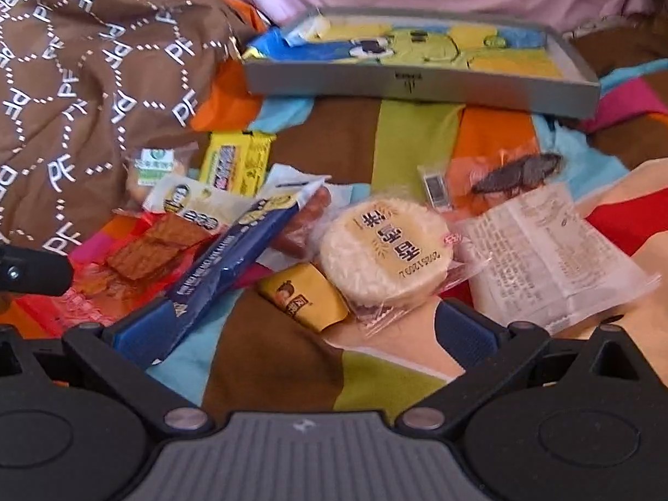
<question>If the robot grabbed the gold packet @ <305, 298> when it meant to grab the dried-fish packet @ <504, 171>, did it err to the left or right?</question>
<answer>left</answer>
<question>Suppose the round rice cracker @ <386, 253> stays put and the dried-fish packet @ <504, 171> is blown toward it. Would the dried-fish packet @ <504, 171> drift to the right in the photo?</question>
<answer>no</answer>
